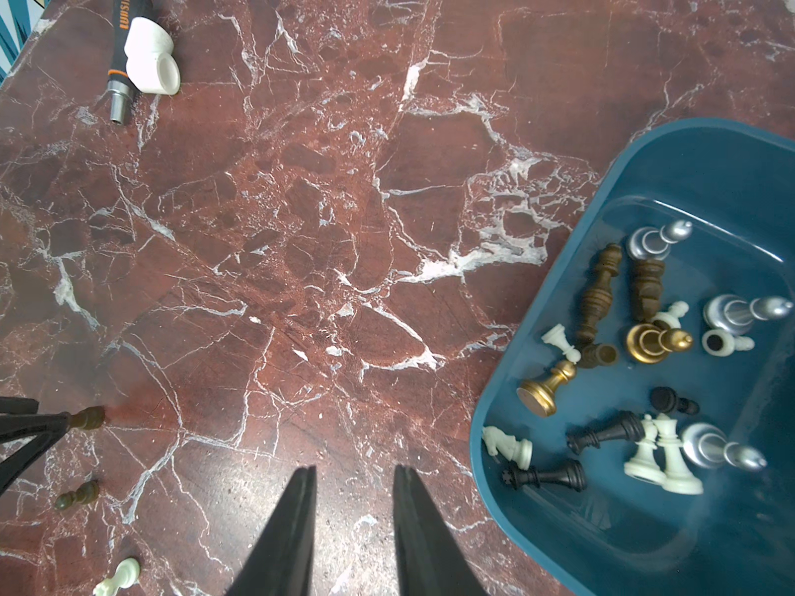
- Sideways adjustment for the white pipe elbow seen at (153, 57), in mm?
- 191 millimetres to the left to line up with the white pipe elbow seen at (153, 57).
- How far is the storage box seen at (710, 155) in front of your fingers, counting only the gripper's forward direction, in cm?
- Roughly 15.5 centimetres.
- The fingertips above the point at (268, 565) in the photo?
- Yes.
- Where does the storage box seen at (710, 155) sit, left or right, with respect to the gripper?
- That's right.
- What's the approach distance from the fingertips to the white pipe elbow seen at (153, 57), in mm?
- About 311 millimetres.
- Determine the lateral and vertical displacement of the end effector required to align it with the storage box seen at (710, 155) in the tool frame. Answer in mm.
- The sideways and vertical offset from the gripper's axis to the storage box seen at (710, 155) is 216 millimetres to the right and 67 millimetres up.
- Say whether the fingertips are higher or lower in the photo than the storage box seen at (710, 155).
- The fingertips are lower in the photo.
